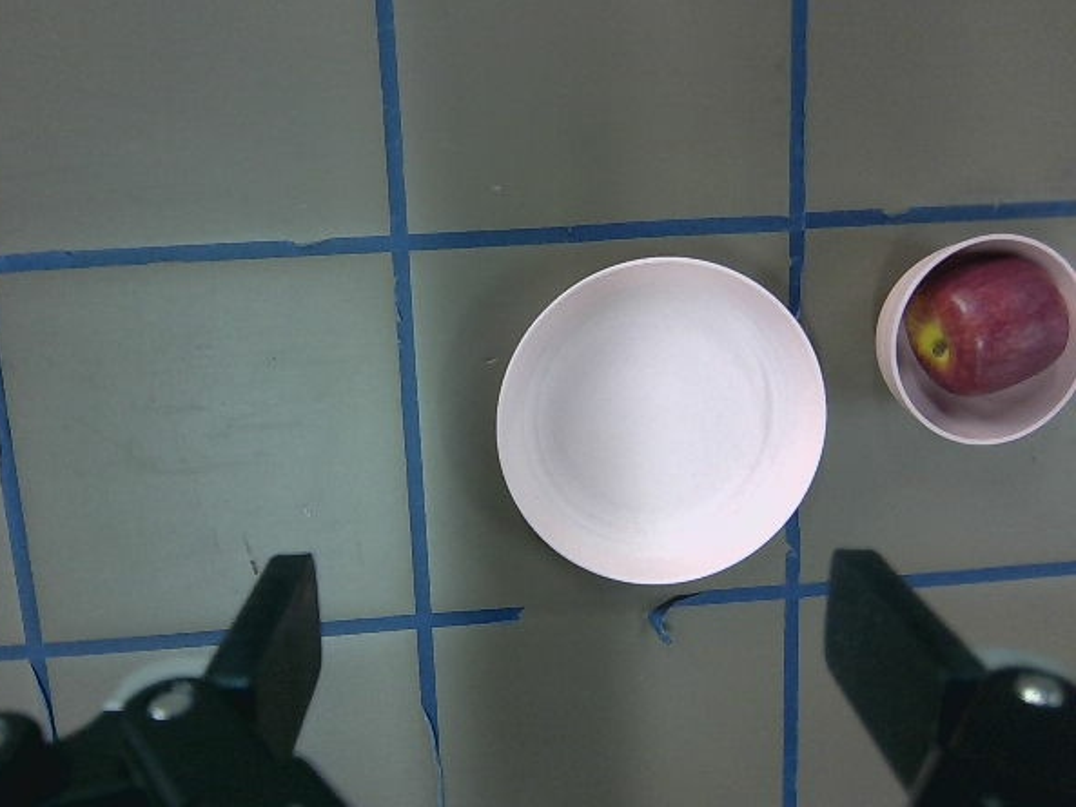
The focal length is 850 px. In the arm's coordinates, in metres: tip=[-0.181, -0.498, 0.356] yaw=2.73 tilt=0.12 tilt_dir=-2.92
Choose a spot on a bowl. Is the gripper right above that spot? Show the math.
Bowl: at (663, 408)
Going straight down, the gripper lands at: (487, 352)
Error right in the picture ≈ 0.108 m
Error up in the picture ≈ -0.037 m
Picture right, in the arm's axes = (cos(yaw), sin(yaw)) = (cos(2.73), sin(2.73)) = (-0.916, 0.400)
Picture up, in the arm's axes = (-sin(yaw), cos(yaw)) = (-0.400, -0.916)
Move = error right * picture right + error up * picture up = 0.108 * (-0.916, 0.400) + (-0.037) * (-0.400, -0.916) = (-0.084, 0.077) m
Target = tip + move = (-0.181, -0.498) + (-0.084, 0.077) = (-0.265, -0.421) m
Distance to move = sqrt((-0.084)^2 + 0.077^2) = 0.114 m
Lined up (within 0.02 m)? 0.114 >= 0.02, so no
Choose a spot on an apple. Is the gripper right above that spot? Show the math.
Apple: at (986, 318)
Going straight down, the gripper lands at: (487, 352)
Error right in the picture ≈ 0.270 m
Error up in the picture ≈ 0.021 m
Picture right, in the arm's axes = (cos(yaw), sin(yaw)) = (cos(2.73), sin(2.73)) = (-0.916, 0.400)
Picture up, in the arm's axes = (-sin(yaw), cos(yaw)) = (-0.400, -0.916)
Move = error right * picture right + error up * picture up = 0.270 * (-0.916, 0.400) + 0.021 * (-0.400, -0.916) = (-0.256, 0.089) m
Target = tip + move = (-0.181, -0.498) + (-0.256, 0.089) = (-0.437, -0.409) m
Distance to move = sqrt((-0.256)^2 + 0.089^2) = 0.271 m
Lined up (within 0.02 m)? 0.271 >= 0.02, so no
